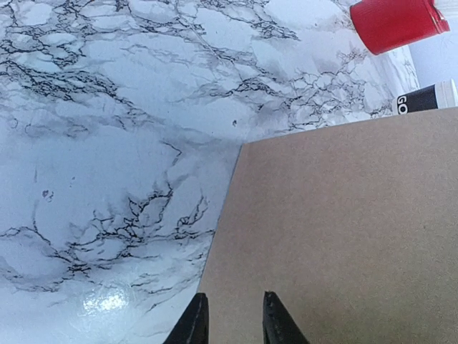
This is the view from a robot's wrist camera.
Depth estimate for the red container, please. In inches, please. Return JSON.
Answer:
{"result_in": 11.3}
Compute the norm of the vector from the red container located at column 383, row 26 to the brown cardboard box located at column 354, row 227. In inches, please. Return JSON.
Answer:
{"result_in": 14.9}
